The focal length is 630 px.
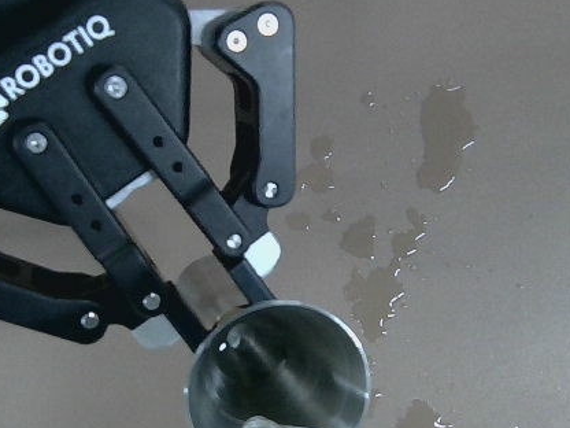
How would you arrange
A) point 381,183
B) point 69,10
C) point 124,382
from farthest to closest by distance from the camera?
point 381,183, point 124,382, point 69,10

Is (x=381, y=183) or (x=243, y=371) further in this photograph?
(x=381, y=183)

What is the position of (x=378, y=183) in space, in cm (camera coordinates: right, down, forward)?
(5.4, -1.7, 36.9)

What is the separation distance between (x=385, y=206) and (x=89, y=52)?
0.739 feet

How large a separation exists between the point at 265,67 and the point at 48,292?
0.095 meters

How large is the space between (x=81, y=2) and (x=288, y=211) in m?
0.206

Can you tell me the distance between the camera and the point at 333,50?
1.215 ft

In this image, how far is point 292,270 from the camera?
1.182 feet

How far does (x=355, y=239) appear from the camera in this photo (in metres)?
0.365

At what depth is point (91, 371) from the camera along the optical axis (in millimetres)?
344

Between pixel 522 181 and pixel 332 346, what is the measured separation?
244mm

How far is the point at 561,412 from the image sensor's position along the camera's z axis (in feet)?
1.223

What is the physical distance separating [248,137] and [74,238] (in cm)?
18.2

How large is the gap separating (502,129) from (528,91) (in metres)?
0.027

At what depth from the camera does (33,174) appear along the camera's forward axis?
17.7 cm

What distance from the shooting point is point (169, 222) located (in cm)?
35.4

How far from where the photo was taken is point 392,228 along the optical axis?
36.8cm

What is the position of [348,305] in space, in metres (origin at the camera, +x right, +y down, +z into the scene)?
(0.036, 0.052, 0.363)

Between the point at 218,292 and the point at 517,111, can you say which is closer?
the point at 218,292

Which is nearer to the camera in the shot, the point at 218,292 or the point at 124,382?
the point at 218,292

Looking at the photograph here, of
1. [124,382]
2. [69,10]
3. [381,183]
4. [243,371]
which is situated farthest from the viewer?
[381,183]

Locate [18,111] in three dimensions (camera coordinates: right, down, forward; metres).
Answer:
(-0.074, -0.028, 0.175)

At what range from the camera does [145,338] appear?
20.7 centimetres
